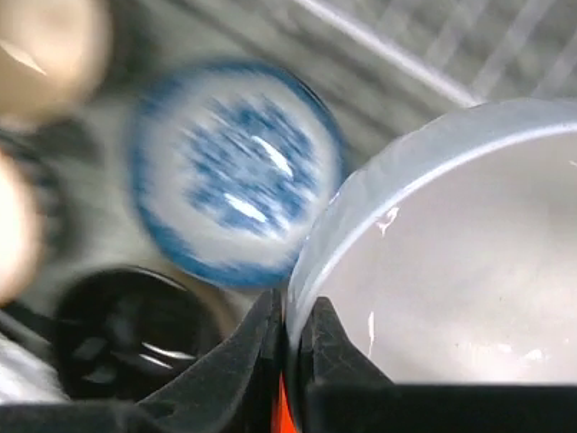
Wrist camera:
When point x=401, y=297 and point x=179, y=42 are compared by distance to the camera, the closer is point x=401, y=297.
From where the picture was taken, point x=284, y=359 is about 106 mm away.
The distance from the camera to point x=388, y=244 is 159 mm.
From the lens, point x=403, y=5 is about 307 mm away.
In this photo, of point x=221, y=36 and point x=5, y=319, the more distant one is point x=5, y=319.
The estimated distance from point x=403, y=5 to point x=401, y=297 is 199 mm.
